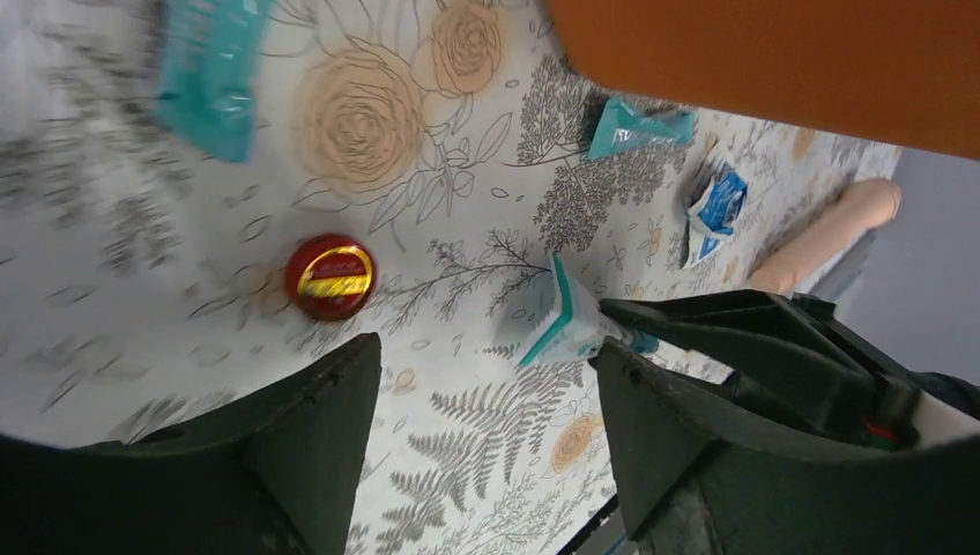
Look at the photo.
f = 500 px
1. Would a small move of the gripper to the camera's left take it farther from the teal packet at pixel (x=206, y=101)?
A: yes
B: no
B: no
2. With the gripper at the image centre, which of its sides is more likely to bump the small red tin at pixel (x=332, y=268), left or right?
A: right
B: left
B: left
